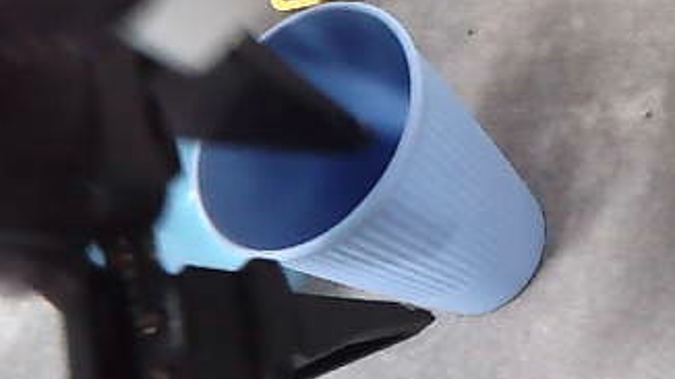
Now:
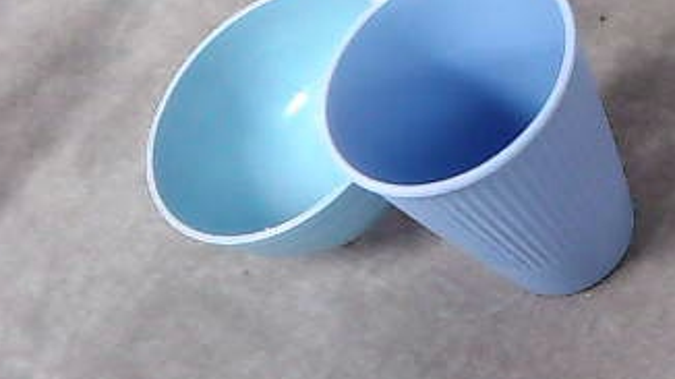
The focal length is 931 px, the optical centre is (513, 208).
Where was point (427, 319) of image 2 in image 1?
[372, 367]
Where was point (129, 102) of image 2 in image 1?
hidden
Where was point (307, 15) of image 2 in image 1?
hidden
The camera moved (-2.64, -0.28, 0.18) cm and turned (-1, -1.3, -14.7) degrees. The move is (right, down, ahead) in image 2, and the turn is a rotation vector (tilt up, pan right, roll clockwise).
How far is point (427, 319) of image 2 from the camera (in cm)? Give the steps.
In image 1: (372, 367)
Lens distortion: small
Corrected for the turn = (372, 367) rotated by (1, 1.3, 14.7) degrees = (360, 312)
Disparity in x = 360 − 427 = -67 px
Pixels from centre = 360 − 513 = -153 px
Depth = (focal length × move right − pixels from centre × move ahead) ÷ disparity = (931 × (-2.64) − (-153) × 0.18) ÷ (-67) = (-2457.84 − (-27.54)) ÷ (-67) = -2430.3 ÷ (-67) = 36.3 cm
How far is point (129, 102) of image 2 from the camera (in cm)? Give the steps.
In image 1: hidden, so can't triangulate
Estimated depth ≈ 49.7 cm
